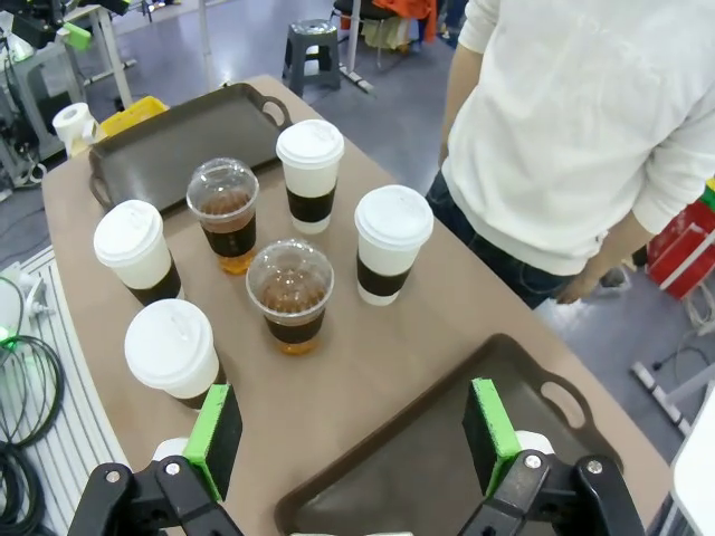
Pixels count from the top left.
### Estimate the camera's range to the tray at (413,447).
~46.4 centimetres

### Estimate, in the real 3D scene, the distance from pixel (389,270) to the cups at (291,296).
~13.8 centimetres

